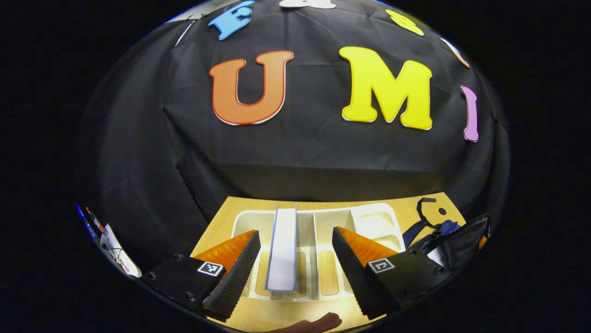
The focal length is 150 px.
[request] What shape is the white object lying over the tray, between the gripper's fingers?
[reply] A long, narrow rectangle
[request] Is the spot at pixel (336, 134) less than 90 cm out from the lens?
[reply] Yes.
[request] Tell me the distance from the camera to the spot at (369, 217). Use cm.
[reply] 25.6 cm.
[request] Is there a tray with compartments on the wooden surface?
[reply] Yes, a pale one
[request] camera to the spot at pixel (259, 87) distance pls
Use cm.
[reply] 37.8 cm.
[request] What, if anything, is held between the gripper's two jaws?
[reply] Nothing appears to be gripped
[request] Please report the distance between the lens and the wooden table at (221, 222). Use cm.
[reply] 45.1 cm.
